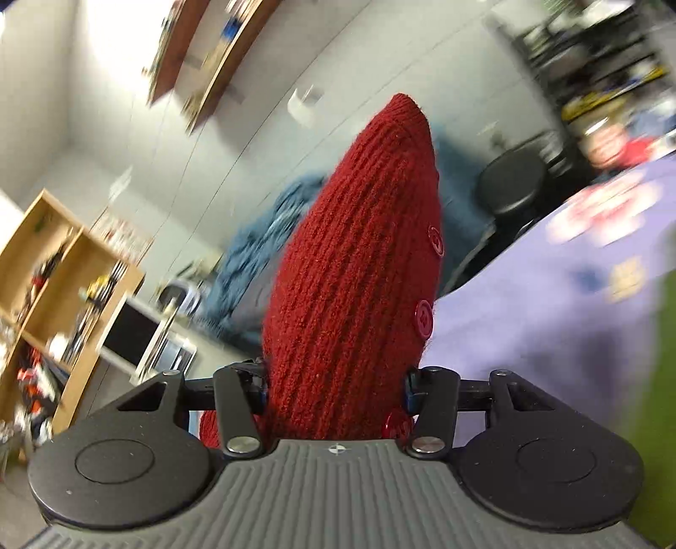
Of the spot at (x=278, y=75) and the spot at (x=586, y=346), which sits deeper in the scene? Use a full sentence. Between the spot at (x=278, y=75) and the spot at (x=586, y=346), the object deeper in the scene is the spot at (x=278, y=75).
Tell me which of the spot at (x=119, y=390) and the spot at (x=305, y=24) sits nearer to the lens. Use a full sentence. Of the spot at (x=119, y=390) and the spot at (x=305, y=24), the one in front from the camera's view is the spot at (x=305, y=24).
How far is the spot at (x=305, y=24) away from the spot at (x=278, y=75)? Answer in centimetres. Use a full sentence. The distance of the spot at (x=305, y=24) from the spot at (x=278, y=75) is about 30.4 centimetres.
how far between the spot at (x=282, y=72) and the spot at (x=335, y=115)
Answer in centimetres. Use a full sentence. The 3D distance between the spot at (x=282, y=72) and the spot at (x=335, y=115) comes to 32.9 centimetres.
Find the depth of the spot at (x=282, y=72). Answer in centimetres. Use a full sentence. Along the camera's viewing axis, the spot at (x=282, y=72) is 119.7 centimetres out.
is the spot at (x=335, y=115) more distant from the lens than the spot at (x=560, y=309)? yes
